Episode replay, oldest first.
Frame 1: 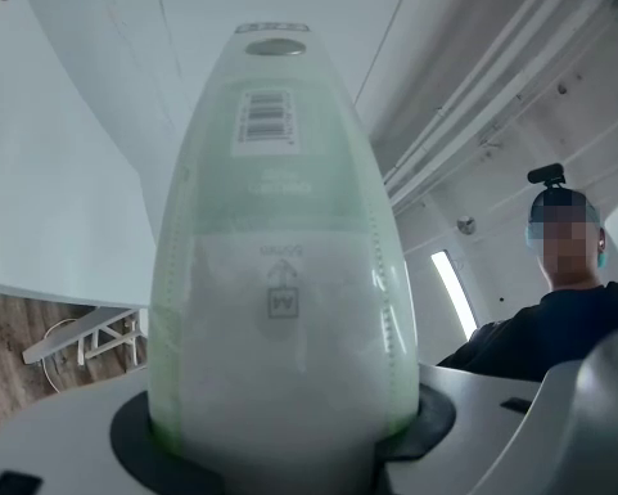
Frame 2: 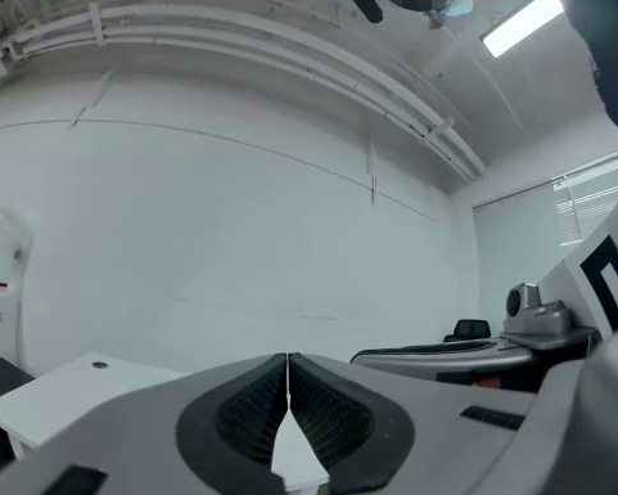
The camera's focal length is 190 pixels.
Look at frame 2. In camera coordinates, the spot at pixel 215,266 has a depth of 95 centimetres.
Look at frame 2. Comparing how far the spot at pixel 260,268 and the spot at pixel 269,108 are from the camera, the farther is the spot at pixel 269,108.
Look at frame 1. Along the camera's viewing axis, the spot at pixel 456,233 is 189 centimetres out.
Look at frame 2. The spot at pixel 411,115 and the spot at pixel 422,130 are 17 centimetres apart.
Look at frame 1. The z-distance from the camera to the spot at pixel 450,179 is 185 centimetres.
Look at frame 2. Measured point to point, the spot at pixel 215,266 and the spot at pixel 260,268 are 25 centimetres apart.
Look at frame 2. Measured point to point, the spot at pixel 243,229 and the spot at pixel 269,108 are 102 centimetres apart.
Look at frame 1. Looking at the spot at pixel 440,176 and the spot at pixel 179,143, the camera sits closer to the spot at pixel 179,143.
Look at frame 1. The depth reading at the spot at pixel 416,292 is 231 centimetres.
